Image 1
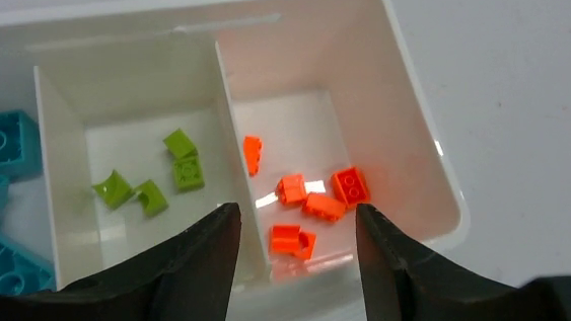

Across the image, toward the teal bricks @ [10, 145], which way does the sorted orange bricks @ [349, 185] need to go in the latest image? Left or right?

Left.

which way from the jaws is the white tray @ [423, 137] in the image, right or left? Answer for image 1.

Right.

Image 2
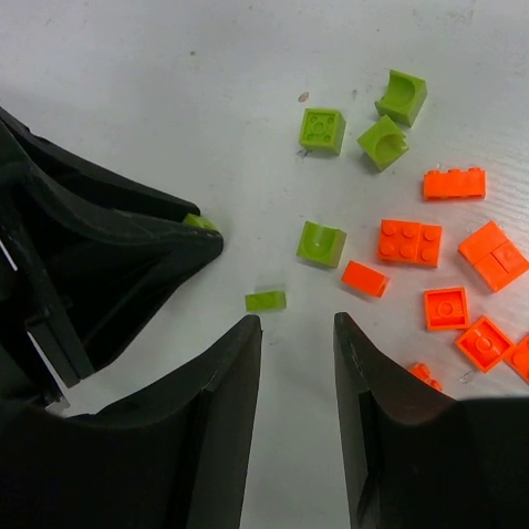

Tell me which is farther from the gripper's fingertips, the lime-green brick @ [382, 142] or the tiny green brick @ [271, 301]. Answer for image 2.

The lime-green brick.

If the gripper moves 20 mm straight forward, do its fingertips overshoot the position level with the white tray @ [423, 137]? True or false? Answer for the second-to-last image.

False.

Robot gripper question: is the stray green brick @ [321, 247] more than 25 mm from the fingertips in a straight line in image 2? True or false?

True.

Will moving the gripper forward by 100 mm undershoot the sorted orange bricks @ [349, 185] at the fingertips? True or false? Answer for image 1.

False.

